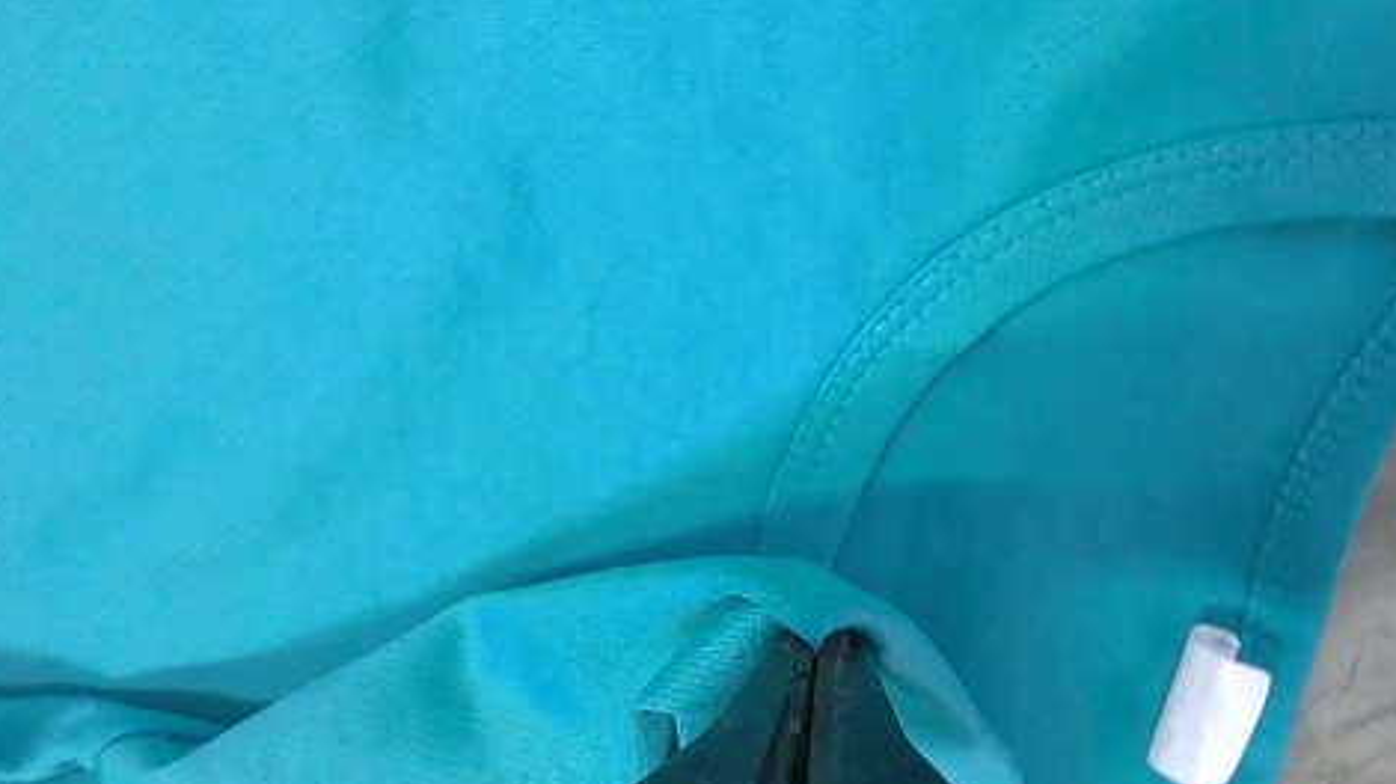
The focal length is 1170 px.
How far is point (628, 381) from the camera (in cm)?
18.7
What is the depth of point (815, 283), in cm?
18.2
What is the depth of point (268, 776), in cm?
20.2
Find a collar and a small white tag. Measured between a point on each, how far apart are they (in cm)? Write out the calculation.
Collar: at (1076, 224), depth ≈ 17.6 cm
Small white tag: at (1204, 708), depth ≈ 19.5 cm
Gap in the image plane ≈ 8.0 cm
Depth gap = 19.5 − 17.6 = 1.9 cm
Distance = √(gap in the image plane² + depth gap²) = √(8.0² + 1.9²) = 8.2 cm
